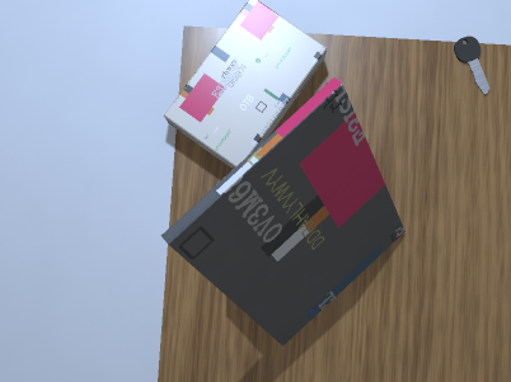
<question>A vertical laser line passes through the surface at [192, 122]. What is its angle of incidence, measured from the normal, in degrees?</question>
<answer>0</answer>
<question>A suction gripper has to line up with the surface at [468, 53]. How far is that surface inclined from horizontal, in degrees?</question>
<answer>1</answer>
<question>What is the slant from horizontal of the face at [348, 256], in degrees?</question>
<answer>60</answer>
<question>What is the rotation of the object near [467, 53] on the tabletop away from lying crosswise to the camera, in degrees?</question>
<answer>70</answer>
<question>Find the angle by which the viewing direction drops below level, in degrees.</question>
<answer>82</answer>
